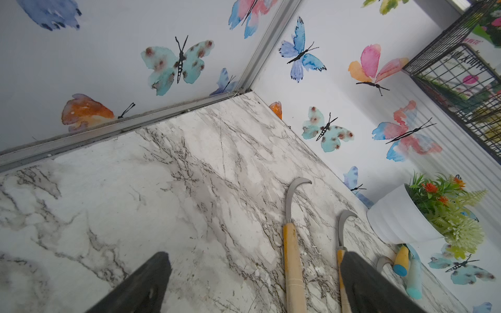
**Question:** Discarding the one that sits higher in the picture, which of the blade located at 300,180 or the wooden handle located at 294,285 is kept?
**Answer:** The wooden handle

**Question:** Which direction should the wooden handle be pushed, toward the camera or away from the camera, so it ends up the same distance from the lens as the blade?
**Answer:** Away from the camera

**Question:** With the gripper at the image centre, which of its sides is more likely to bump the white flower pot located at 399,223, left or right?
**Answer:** Right

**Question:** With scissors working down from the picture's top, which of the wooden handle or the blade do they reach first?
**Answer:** The blade

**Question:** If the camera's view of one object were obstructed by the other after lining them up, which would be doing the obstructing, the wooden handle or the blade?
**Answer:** The wooden handle

